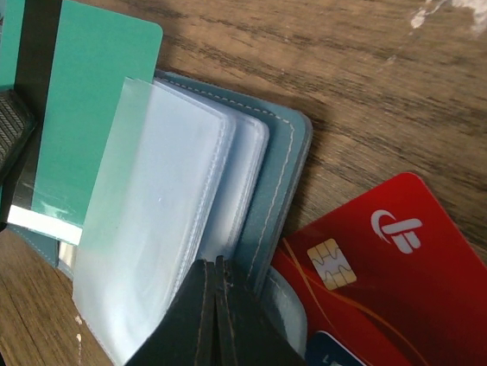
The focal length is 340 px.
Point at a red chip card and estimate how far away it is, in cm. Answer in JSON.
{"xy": [384, 274], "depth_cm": 7.5}
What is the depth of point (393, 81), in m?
0.074
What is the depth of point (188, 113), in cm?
9.3
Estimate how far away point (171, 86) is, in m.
0.102
